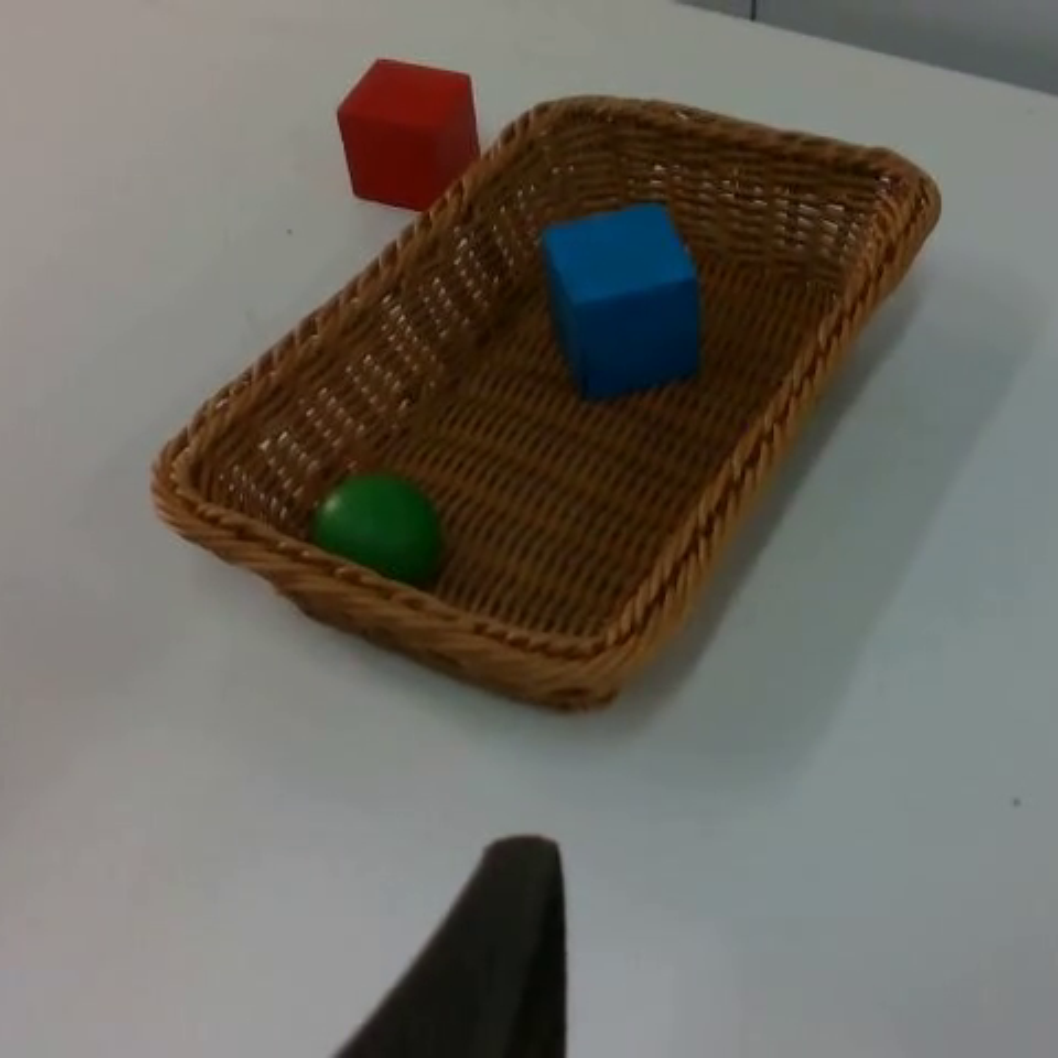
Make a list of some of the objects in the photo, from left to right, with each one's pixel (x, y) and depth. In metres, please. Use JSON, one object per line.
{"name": "green ball", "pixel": [382, 523], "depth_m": 0.460}
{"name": "red cube", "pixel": [408, 131], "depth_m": 0.617}
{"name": "brown wicker basket", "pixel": [580, 536], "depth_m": 0.497}
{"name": "blue cube", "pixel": [622, 285], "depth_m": 0.506}

